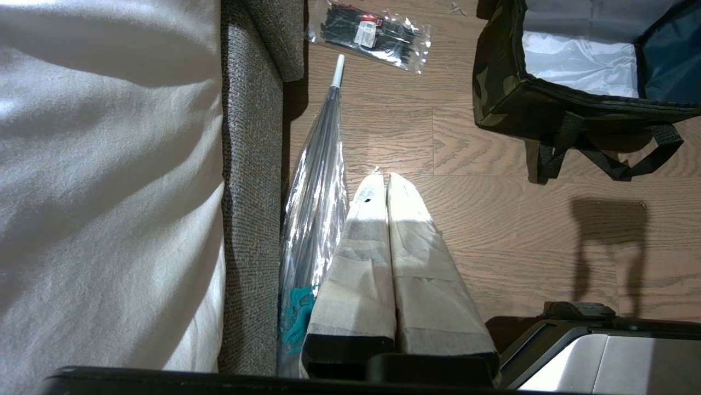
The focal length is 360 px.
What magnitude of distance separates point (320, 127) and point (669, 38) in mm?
606

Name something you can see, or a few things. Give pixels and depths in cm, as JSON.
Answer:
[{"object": "sofa", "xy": [252, 165], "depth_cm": 38.8}]

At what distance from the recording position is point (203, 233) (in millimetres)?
273

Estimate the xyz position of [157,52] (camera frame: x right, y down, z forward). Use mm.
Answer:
(-115, -91, 218)

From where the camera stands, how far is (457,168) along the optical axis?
649 millimetres

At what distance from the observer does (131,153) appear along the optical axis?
0.19 metres

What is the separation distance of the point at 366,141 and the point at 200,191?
43.0 cm

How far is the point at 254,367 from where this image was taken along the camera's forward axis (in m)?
0.40

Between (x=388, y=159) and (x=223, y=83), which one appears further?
(x=388, y=159)

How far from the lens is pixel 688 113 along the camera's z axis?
484 millimetres

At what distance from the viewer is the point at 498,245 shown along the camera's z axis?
0.63 meters

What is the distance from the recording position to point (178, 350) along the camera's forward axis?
23.6cm

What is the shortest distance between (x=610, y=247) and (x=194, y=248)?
26.77 inches

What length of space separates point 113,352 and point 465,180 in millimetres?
583

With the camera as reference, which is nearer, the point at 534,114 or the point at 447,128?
the point at 534,114

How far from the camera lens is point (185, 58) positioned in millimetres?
251

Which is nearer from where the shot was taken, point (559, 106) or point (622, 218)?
point (559, 106)

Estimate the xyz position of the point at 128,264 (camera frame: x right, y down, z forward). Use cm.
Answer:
(-11.6, 3.3, 19.1)
